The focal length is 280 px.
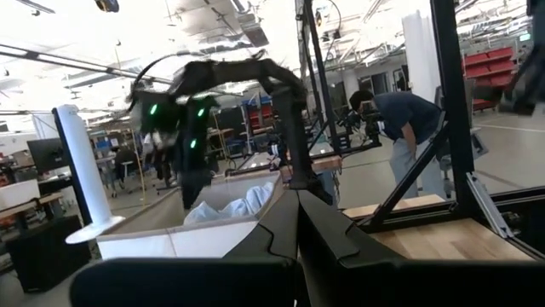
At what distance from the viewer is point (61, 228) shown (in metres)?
2.811

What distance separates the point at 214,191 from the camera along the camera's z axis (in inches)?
26.66

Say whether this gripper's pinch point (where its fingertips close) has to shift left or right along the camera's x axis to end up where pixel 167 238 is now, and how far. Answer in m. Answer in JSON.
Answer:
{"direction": "left", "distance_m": 0.171}

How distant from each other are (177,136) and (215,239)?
0.654 feet

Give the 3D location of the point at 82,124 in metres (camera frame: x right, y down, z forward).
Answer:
(-1.347, -0.217, 1.915)

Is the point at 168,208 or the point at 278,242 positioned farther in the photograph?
the point at 168,208

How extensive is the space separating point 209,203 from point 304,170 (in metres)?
0.248

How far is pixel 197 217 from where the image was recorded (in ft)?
1.755

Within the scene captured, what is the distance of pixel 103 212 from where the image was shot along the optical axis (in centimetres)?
200.3

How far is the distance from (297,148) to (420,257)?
1.151 ft

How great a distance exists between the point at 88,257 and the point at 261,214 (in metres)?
3.465

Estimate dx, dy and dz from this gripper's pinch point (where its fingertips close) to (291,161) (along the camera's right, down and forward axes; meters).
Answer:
(0.034, -0.005, 0.585)

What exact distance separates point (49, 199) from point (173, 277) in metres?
3.907

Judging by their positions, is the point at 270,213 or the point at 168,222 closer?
the point at 270,213

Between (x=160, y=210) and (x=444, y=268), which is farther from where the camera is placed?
(x=160, y=210)

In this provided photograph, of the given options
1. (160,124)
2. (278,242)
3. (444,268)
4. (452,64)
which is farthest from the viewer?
(452,64)

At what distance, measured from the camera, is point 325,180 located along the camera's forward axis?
186.6 cm

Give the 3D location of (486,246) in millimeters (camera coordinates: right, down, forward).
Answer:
(421, 179, 540)

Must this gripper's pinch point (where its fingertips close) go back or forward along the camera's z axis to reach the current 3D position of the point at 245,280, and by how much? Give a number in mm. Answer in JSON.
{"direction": "back", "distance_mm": 76}

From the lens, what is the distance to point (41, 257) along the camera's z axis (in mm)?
2579

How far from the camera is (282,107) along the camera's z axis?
673mm

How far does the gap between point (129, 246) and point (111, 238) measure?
3.5cm

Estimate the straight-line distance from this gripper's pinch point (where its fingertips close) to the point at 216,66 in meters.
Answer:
0.475

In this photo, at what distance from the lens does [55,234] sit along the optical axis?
274.6cm

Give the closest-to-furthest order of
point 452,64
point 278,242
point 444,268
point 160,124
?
point 444,268, point 278,242, point 160,124, point 452,64

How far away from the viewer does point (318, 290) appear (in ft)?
0.245

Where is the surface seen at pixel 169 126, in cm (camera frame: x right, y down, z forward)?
(-18.2, -5.1, 47.6)
